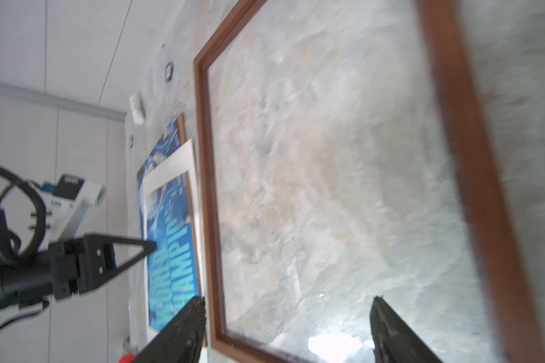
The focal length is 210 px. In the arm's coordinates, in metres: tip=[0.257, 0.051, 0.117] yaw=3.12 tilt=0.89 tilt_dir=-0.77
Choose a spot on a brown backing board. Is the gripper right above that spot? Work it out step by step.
Brown backing board: pixel (486, 212)
Spot straight below the gripper: (375, 262)
Offset right in the picture ≈ 0.069 m
Offset up in the picture ≈ 0.040 m
Picture right, in the arm's axes = (cos(yaw), sin(yaw)) = (cos(3.12), sin(3.12)) = (-1.000, 0.022)
Picture up, in the arm's axes = (-sin(yaw), cos(yaw)) = (-0.022, -1.000)
Move = offset right × picture right + offset up × picture up = 0.069 × (-1.000, 0.022) + 0.040 × (-0.022, -1.000) = (-0.070, -0.038) m
Goal = tip + move = (0.257, 0.051) + (-0.070, -0.038) = (0.187, 0.013) m
Length of the move = √((-0.070)² + (-0.038)²) = 0.080 m
Lined up (within 0.02 m)? 0.080 ≥ 0.02, so no
